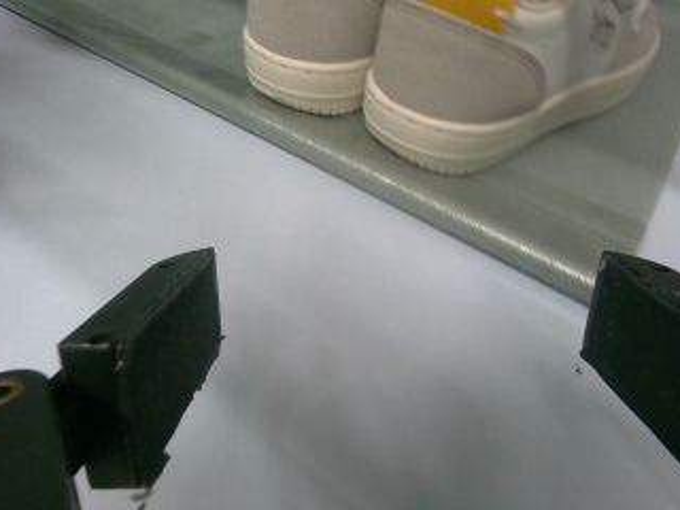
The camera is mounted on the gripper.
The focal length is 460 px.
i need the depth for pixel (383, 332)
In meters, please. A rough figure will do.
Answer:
Approx. 0.13m
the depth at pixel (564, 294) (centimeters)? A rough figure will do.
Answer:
Approx. 14cm
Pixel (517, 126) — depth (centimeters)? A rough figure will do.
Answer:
Approx. 16cm
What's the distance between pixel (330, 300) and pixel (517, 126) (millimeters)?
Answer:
Approx. 89mm
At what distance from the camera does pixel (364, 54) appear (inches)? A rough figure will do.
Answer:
Approx. 7in
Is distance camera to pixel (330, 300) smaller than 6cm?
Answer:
No
